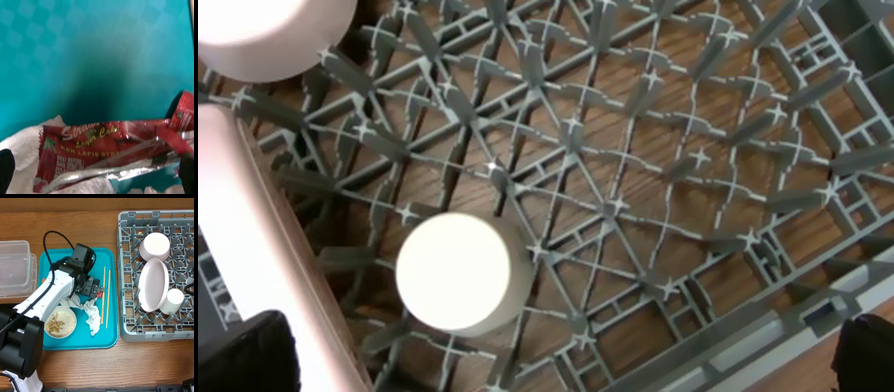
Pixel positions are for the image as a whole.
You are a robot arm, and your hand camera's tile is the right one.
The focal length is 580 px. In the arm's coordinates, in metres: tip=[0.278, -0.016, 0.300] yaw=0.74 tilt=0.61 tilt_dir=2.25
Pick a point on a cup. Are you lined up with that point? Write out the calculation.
Cup: pixel (461, 273)
Where the gripper would land if lowered vertically: (549, 268)
Offset right in the image ≈ -0.045 m
Offset up in the image ≈ 0.001 m
Image right, in the arm's axes = (cos(yaw), sin(yaw)) = (cos(0.74), sin(0.74)) = (0.738, 0.674)
Image up, in the arm's axes = (-sin(yaw), cos(yaw)) = (-0.674, 0.738)
Move = offset right * image right + offset up * image up = -0.045 * (0.738, 0.674) + 0.001 * (-0.674, 0.738) = (-0.034, -0.030) m
Goal = tip + move = (0.278, -0.016) + (-0.034, -0.030) = (0.244, -0.046) m
Distance to move = sqrt((-0.034)^2 + (-0.030)^2) = 0.045 m
Lined up (within 0.02 m)? 0.045 >= 0.02, so no
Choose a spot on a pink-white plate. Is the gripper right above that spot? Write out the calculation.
Pink-white plate: pixel (271, 267)
Where the gripper would land if lowered vertically: (549, 268)
Offset right in the image ≈ -0.106 m
Offset up in the image ≈ 0.007 m
Image right, in the arm's axes = (cos(yaw), sin(yaw)) = (cos(0.74), sin(0.74)) = (0.738, 0.674)
Image up, in the arm's axes = (-sin(yaw), cos(yaw)) = (-0.674, 0.738)
Move = offset right * image right + offset up * image up = -0.106 * (0.738, 0.674) + 0.007 * (-0.674, 0.738) = (-0.083, -0.066) m
Goal = tip + move = (0.278, -0.016) + (-0.083, -0.066) = (0.195, -0.082) m
Distance to move = sqrt((-0.083)^2 + (-0.066)^2) = 0.106 m
Lined up (within 0.02 m)? 0.106 >= 0.02, so no
